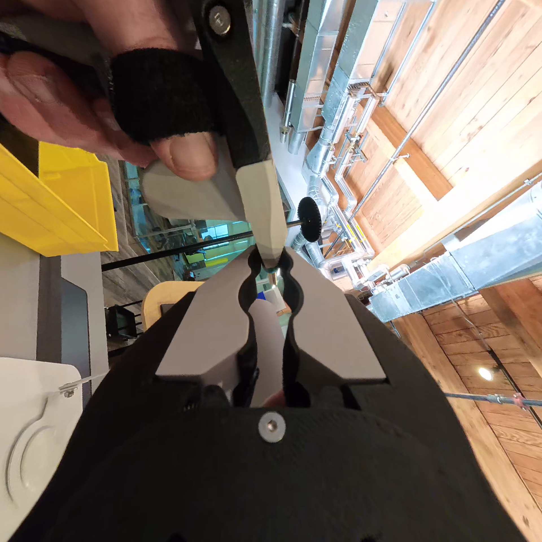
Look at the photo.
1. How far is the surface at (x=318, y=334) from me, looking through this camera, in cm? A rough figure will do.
About 8 centimeters from the camera.
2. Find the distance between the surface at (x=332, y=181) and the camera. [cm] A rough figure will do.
357 centimeters, roughly.
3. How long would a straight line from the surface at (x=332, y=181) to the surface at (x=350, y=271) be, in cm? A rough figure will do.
Estimated: 158 centimeters.
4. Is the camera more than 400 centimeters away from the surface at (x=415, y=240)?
No.
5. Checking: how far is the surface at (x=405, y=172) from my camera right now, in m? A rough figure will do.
Around 2.41 meters.
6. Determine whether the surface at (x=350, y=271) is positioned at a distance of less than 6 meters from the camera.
Yes.
